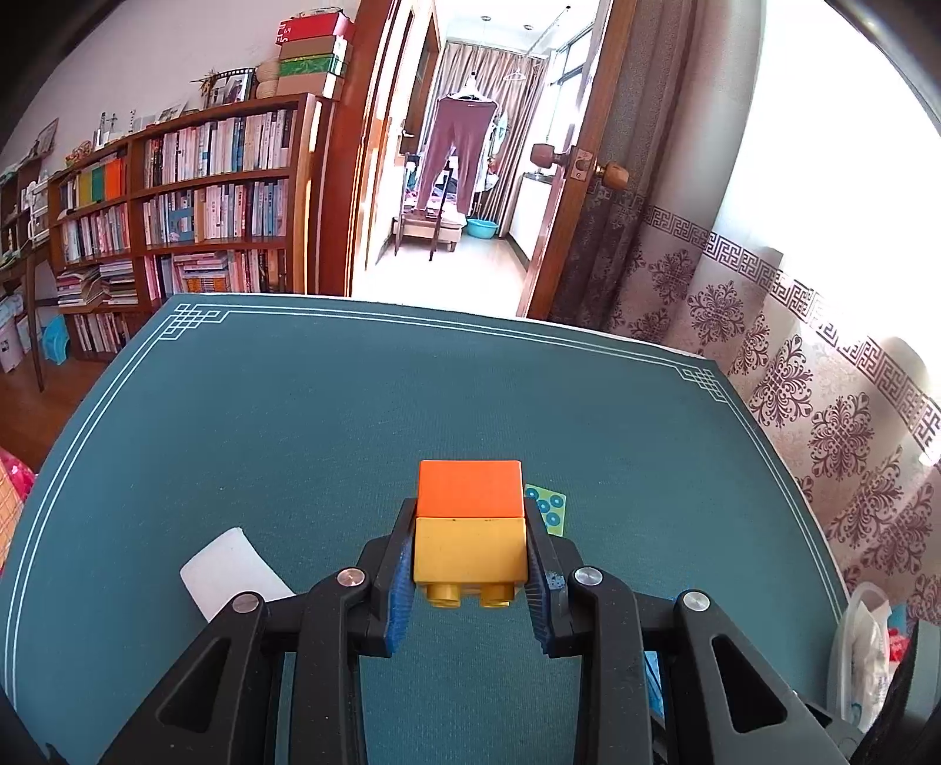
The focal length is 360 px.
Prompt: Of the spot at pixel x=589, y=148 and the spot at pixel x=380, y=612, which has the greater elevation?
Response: the spot at pixel x=589, y=148

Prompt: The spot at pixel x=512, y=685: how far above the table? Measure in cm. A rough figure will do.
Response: 0 centimeters

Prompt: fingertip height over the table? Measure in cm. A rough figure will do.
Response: 8 centimeters

